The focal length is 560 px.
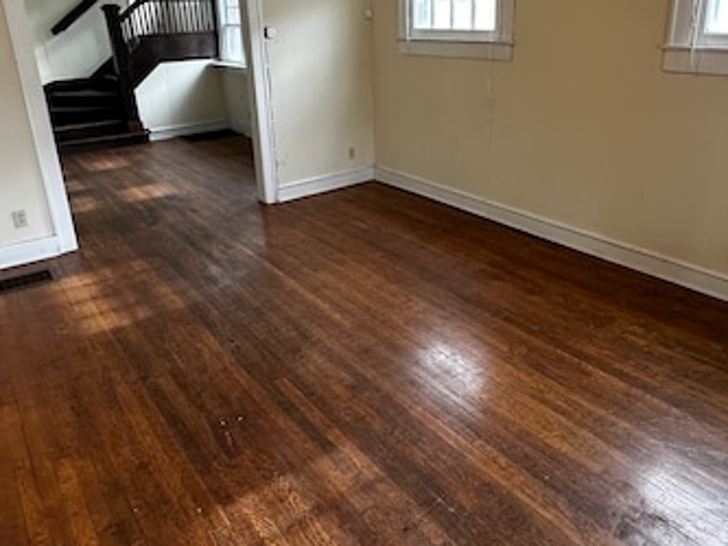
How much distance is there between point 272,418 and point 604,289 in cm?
199

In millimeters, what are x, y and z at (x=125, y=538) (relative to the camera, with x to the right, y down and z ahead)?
(-729, 802, 1893)

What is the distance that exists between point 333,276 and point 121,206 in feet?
7.98

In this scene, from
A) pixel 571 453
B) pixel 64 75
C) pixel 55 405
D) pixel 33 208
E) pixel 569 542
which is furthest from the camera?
pixel 64 75

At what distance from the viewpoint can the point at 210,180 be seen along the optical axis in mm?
5519

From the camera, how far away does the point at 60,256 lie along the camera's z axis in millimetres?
3932

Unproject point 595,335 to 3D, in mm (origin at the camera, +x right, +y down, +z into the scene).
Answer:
(1157, 290, 2756)

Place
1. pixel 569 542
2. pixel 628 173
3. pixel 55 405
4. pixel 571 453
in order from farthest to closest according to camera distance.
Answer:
pixel 628 173 > pixel 55 405 > pixel 571 453 > pixel 569 542

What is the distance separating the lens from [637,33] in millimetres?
2886

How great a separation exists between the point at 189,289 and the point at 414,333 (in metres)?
1.42

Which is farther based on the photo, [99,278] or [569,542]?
[99,278]

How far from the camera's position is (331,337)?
2869 mm

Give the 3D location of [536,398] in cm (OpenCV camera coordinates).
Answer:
(73, 50, 236)

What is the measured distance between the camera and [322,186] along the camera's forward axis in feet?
16.6

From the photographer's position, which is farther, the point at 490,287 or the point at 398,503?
the point at 490,287

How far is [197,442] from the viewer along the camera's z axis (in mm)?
2257

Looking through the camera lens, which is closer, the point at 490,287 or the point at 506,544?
the point at 506,544

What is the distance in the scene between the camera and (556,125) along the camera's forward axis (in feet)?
11.6

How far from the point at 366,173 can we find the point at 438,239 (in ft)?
5.29

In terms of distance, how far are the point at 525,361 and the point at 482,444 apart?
22.9 inches

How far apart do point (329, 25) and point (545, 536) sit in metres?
4.13

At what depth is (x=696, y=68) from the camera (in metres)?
2.69

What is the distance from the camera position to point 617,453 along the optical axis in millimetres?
2075
